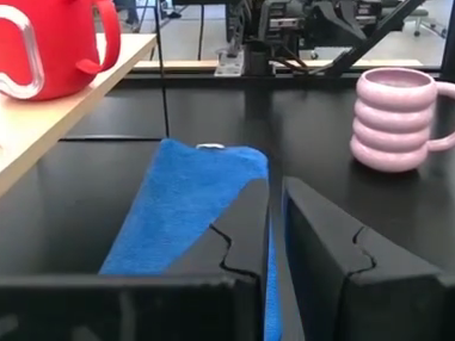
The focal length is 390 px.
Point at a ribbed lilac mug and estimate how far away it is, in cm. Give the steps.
Pixel: (398, 91)
Endpoints: (409, 169), (420, 71)
Apparent size = √((420 − 409)² + (169 − 71)²) = 99 px
True size ≈ 11.4 cm
Distance = focal length × true size ÷ apparent size = 390 × 11.4 ÷ 99 = 44.9 cm
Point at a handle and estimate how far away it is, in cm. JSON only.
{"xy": [448, 90], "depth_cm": 43.0}
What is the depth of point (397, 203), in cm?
40.1
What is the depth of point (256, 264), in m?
0.06
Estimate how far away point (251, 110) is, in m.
0.63
